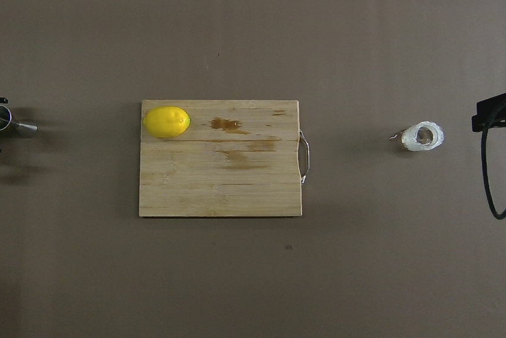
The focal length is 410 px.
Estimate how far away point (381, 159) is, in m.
0.88
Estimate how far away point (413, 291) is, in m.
0.84
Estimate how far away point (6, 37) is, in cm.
89.8
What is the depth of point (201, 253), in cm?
84.8
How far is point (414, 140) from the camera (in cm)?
84.7
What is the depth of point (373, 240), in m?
0.85
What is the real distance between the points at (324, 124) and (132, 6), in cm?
50.0
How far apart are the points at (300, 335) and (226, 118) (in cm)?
46.3
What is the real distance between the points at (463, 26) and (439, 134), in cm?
27.6
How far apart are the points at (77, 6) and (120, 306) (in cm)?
64.9
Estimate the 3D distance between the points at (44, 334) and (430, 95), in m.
0.94
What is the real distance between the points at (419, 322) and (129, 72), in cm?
79.2
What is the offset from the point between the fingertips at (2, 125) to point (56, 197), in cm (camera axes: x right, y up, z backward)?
6.7, -15.0, -8.7
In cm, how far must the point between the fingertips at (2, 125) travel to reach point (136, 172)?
26.8
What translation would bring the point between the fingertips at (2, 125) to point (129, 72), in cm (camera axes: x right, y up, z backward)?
20.9, 11.5, -12.7
